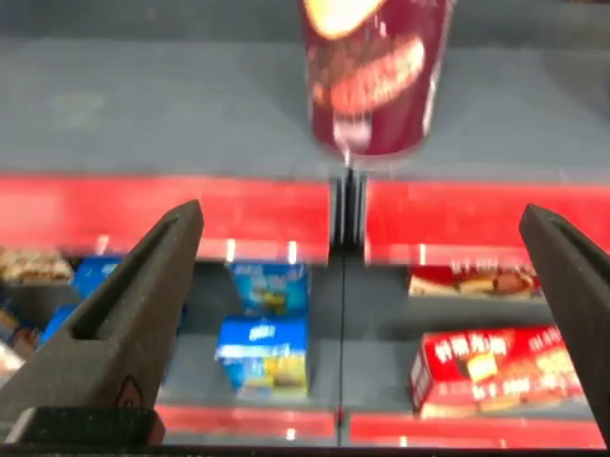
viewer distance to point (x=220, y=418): 0.546 metres
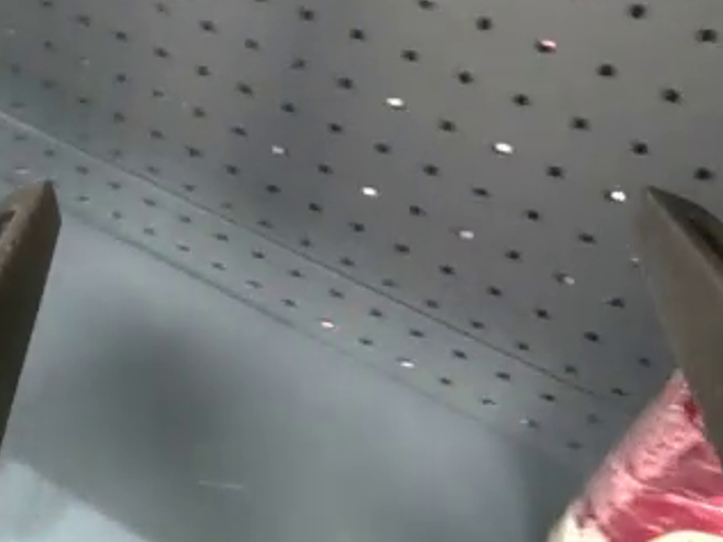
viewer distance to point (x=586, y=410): 0.411 metres
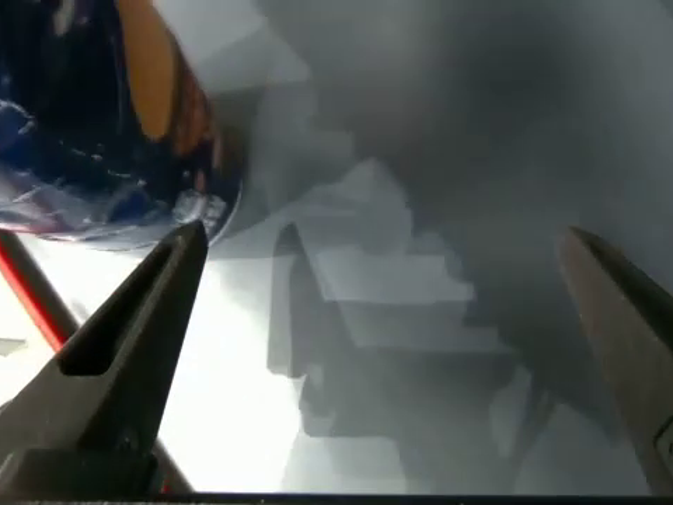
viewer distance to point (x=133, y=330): 0.085 metres
